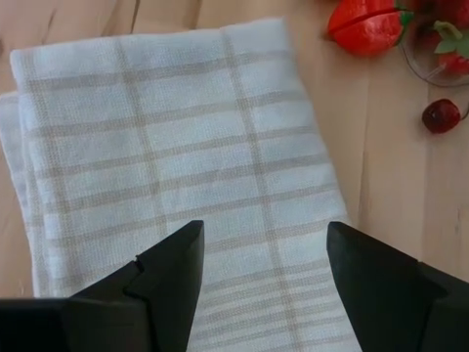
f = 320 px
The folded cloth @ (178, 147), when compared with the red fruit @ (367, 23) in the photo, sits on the left.
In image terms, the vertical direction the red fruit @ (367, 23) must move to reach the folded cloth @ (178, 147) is down.
